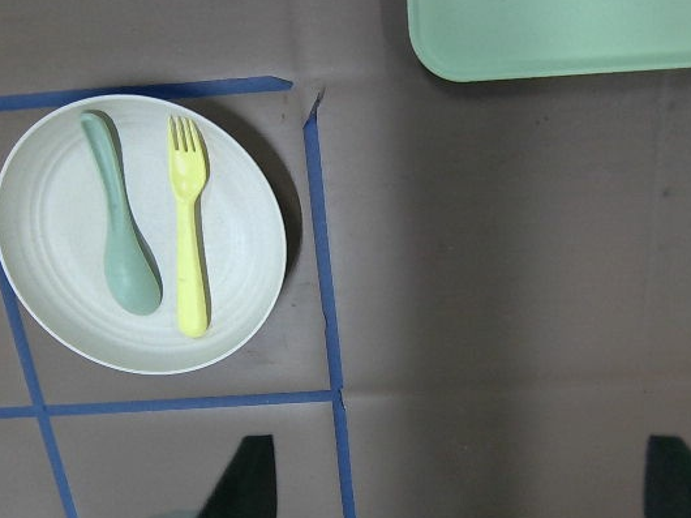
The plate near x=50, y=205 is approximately 202 mm in width.
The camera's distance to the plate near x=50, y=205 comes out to 438 mm.
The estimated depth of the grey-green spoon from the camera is 448 mm.
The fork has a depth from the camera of 411 mm.
